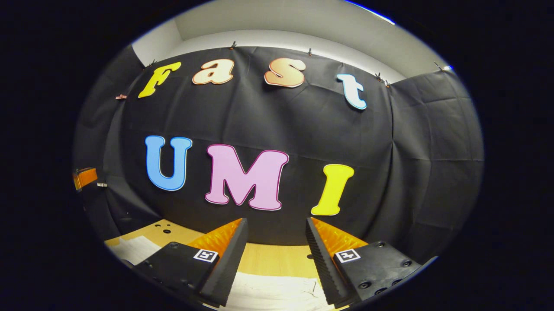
What's the range from the camera to pixel (270, 106)?
A. 140.1 centimeters B. 92.5 centimeters C. 61.1 centimeters
Answer:
C.
What's the range from the camera to pixel (300, 90)?
A. 136.8 centimeters B. 297.3 centimeters C. 63.0 centimeters D. 646.0 centimeters
Answer:
C.
What's the range from the camera to pixel (311, 211)?
A. 15.0 centimeters B. 30.7 centimeters C. 7.3 centimeters D. 62.8 centimeters
Answer:
D.
